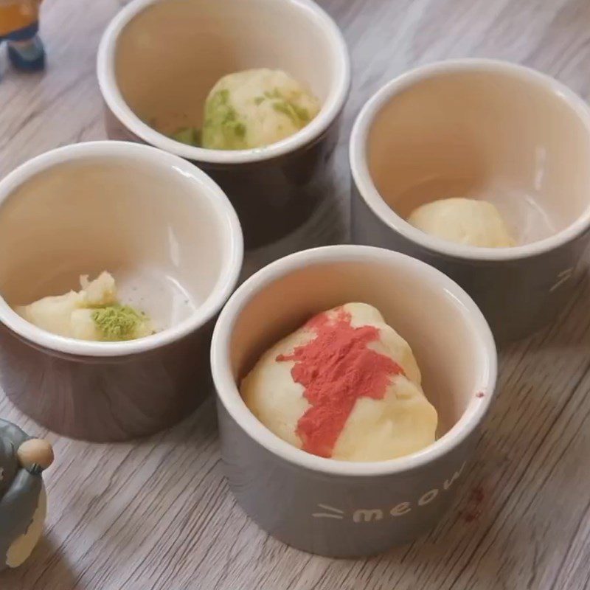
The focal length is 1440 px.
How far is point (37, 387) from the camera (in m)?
0.472
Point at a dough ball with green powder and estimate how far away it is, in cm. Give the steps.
Location: (88, 313)
Edges: (15, 307), (150, 321)
Span in pixels = sqrt((150 - 15)**2 + (321 - 307)**2) = 136 px
Actual span ~ 4.6 cm
Depth = focal length * actual span / span in pixels = 1440 * 4.6 / 136 = 48.7 cm
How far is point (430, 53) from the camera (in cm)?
62.2
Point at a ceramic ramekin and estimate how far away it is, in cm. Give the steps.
Location: (335, 484)
Edges: (326, 553), (379, 250)
Span in pixels = sqrt((379 - 326)**2 + (553 - 250)**2) = 308 px
Actual span ~ 9.7 cm
Depth = focal length * actual span / span in pixels = 1440 * 9.7 / 308 = 45.4 cm
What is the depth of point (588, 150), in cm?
52.3
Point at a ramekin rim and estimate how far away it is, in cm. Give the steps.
Location: (330, 464)
Edges: (211, 344), (494, 391)
Span in pixels = sqrt((494 - 211)**2 + (391 - 344)**2) = 287 px
Actual span ~ 8.8 cm
Depth = focal length * actual span / span in pixels = 1440 * 8.8 / 287 = 44.2 cm
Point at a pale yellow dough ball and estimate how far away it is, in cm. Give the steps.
Location: (367, 414)
Edges: (246, 377), (435, 414)
Span in pixels = sqrt((435 - 246)**2 + (414 - 377)**2) = 193 px
Actual span ~ 6.0 cm
Depth = focal length * actual span / span in pixels = 1440 * 6.0 / 193 = 44.8 cm
